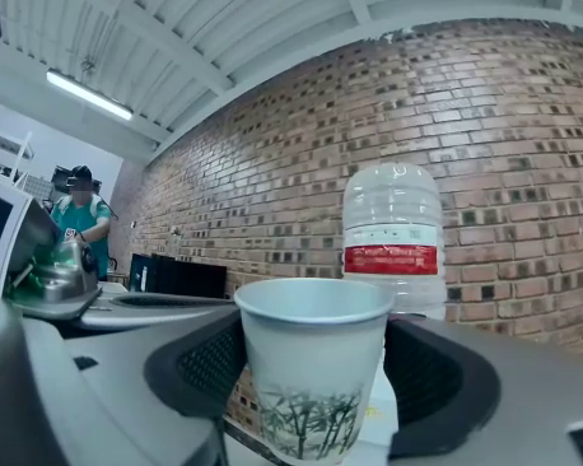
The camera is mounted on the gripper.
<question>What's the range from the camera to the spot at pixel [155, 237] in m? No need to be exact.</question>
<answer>1.8 metres, roughly.</answer>
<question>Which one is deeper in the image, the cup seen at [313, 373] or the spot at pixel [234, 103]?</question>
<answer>The more distant is the spot at pixel [234, 103].</answer>
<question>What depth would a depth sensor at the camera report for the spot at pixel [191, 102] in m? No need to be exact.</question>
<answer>It's about 2.1 metres away.</answer>
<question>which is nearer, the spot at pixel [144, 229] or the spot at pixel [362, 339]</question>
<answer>Going with the spot at pixel [362, 339].</answer>
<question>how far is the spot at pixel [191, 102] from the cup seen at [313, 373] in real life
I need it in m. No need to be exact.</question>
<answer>Roughly 2.9 metres in a straight line.</answer>
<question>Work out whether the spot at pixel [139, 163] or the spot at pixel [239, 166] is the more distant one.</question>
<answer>The farther one is the spot at pixel [139, 163].</answer>
